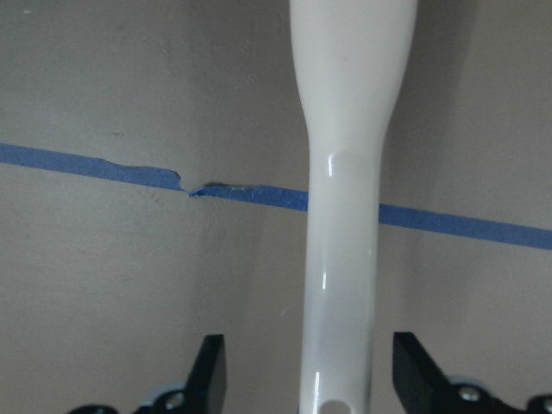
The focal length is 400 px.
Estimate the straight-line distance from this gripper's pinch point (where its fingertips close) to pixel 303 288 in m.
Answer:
0.050

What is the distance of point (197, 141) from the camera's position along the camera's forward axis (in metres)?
0.187

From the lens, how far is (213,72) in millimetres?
176

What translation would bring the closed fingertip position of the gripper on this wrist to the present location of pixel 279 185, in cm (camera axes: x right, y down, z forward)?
(-1.1, -6.9, 3.0)

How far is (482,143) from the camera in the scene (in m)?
0.176

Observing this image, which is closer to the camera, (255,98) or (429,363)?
(429,363)

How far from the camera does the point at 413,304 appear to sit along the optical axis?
0.206 m

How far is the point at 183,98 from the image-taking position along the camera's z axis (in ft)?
0.592

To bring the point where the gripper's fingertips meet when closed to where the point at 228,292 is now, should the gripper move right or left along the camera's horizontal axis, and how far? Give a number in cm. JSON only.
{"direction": "left", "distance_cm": 3.8}

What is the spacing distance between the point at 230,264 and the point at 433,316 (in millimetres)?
108

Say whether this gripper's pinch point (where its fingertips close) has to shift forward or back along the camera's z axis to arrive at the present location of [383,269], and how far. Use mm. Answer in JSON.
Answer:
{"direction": "forward", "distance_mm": 40}

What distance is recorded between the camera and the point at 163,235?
205 mm

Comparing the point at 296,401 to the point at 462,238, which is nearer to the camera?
the point at 462,238

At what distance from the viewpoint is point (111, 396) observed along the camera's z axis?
0.805ft

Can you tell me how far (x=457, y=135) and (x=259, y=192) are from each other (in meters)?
0.093

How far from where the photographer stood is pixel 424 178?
0.601 feet

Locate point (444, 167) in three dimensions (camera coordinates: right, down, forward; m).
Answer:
(0.076, -0.018, 0.181)

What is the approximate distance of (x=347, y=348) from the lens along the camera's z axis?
127 mm

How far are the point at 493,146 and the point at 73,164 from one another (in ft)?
0.643

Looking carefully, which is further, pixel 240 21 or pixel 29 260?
pixel 29 260

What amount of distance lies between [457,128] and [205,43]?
115 mm

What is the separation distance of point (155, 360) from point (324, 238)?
0.515ft

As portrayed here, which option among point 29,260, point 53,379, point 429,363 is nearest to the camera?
point 429,363

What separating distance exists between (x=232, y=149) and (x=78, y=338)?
5.80 inches

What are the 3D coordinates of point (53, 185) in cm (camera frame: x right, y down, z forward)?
(-11.2, -1.2, 20.1)

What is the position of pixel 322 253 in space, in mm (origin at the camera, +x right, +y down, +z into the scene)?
(14, 14, 128)

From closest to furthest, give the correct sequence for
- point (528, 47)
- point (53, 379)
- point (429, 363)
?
1. point (429, 363)
2. point (528, 47)
3. point (53, 379)
